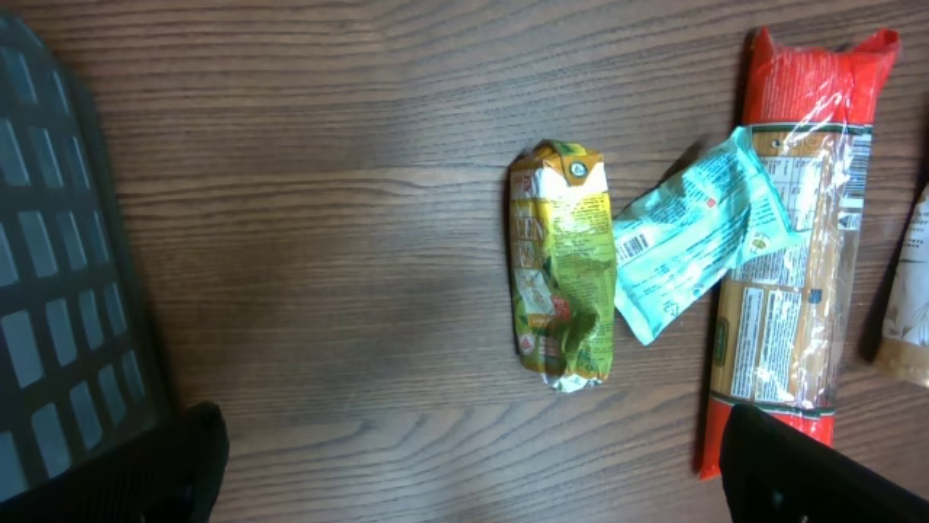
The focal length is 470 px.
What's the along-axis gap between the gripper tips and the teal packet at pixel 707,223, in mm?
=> 202 millimeters
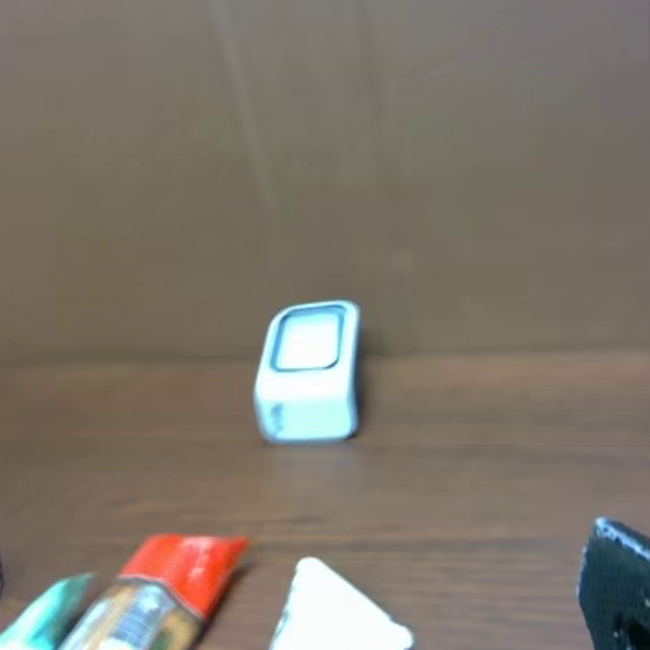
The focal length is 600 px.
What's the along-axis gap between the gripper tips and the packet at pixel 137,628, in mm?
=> 188 millimeters
